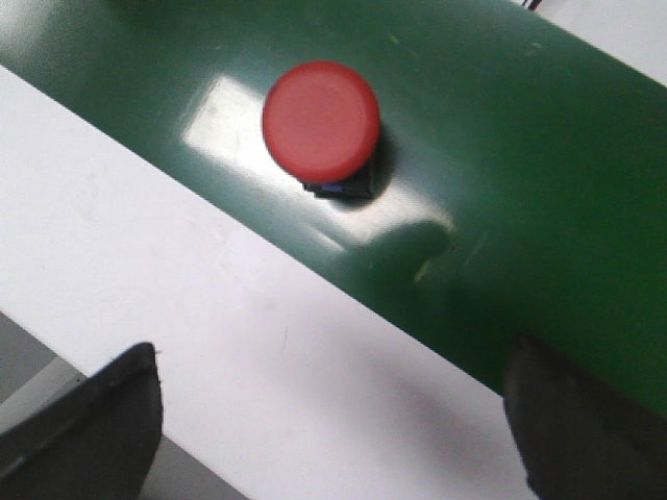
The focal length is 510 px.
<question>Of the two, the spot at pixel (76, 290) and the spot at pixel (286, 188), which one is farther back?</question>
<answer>spot at pixel (76, 290)</answer>
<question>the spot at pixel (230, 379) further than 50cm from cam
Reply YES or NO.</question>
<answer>NO.</answer>
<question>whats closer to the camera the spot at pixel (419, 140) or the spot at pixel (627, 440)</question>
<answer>spot at pixel (627, 440)</answer>
